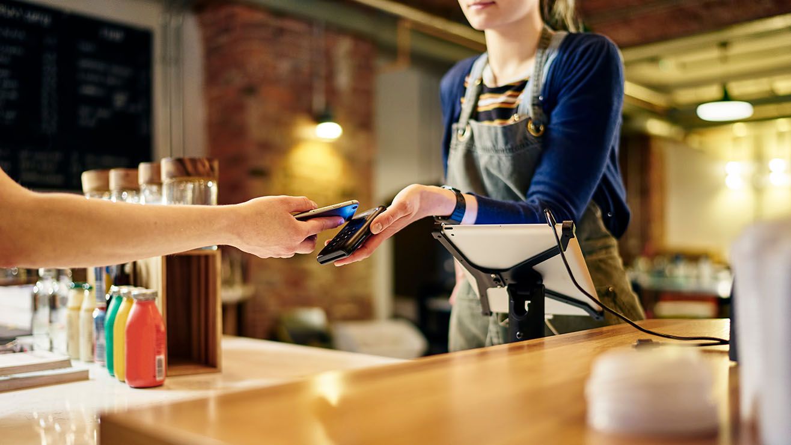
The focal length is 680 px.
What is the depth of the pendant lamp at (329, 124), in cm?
498.8
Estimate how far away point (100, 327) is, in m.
1.588
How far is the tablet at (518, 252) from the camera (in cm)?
111.1
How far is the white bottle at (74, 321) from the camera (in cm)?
168.4
